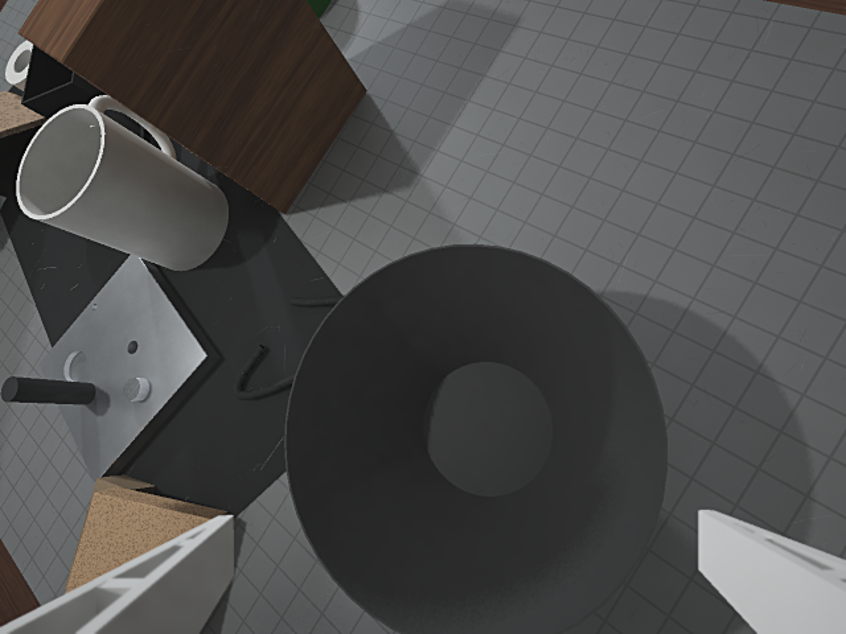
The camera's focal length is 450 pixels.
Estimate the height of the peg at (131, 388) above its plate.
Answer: 0.8 cm
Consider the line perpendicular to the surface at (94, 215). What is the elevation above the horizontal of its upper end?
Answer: 0 deg
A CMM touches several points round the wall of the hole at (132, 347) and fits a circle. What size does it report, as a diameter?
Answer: 1.2 cm
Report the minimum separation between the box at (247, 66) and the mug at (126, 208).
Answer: 2.2 cm
